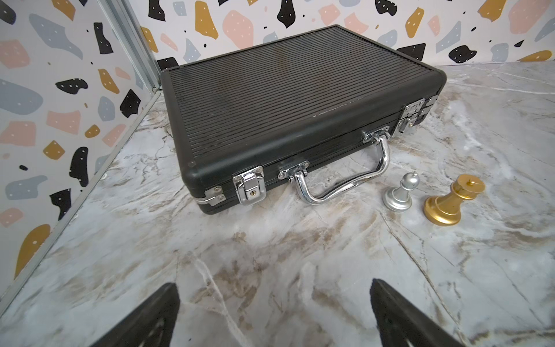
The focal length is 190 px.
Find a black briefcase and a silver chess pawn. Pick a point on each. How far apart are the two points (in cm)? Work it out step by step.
Black briefcase: pixel (276, 107), depth ≈ 19.7 cm
Silver chess pawn: pixel (397, 200), depth ≈ 18.7 cm
Gap in the image plane ≈ 14.5 cm
Depth gap = 19.7 - 18.7 = 1.0 cm
Total distance = √(gap in the image plane² + depth gap²) = √(14.5² + 1.0²) = 14.5 cm
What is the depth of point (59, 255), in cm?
18.9
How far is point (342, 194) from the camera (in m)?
0.209
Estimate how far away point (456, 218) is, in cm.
17.5
